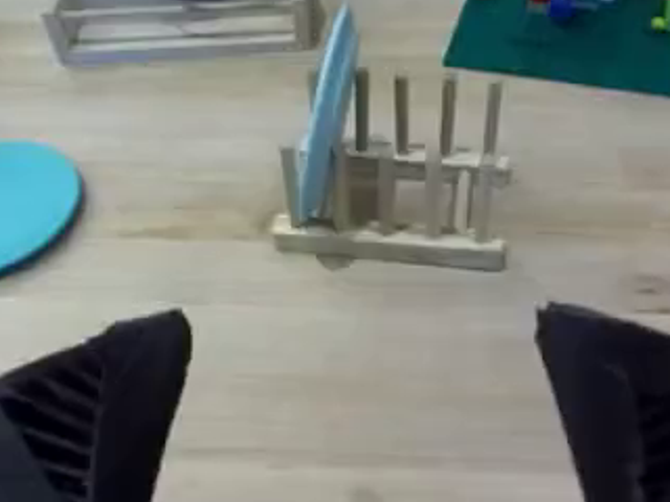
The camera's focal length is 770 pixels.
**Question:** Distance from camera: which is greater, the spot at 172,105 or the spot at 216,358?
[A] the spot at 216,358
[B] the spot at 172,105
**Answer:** B

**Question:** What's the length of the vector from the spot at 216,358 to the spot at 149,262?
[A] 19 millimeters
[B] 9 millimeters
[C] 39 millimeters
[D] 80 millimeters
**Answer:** D

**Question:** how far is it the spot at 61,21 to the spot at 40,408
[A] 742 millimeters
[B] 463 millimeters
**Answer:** B

